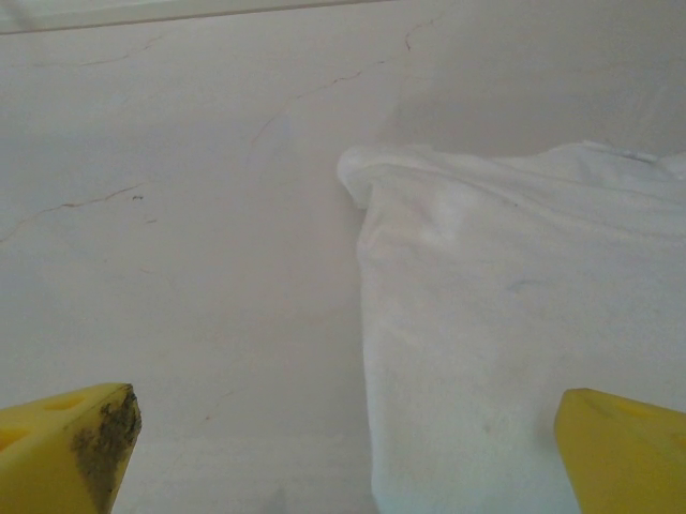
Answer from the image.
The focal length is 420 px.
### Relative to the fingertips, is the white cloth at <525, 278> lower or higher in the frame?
The white cloth at <525, 278> is higher in the frame.

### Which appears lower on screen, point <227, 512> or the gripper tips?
Point <227, 512> is lower in the image.

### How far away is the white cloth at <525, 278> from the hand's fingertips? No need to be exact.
The white cloth at <525, 278> lies roughly 12 centimeters from the fingertips.

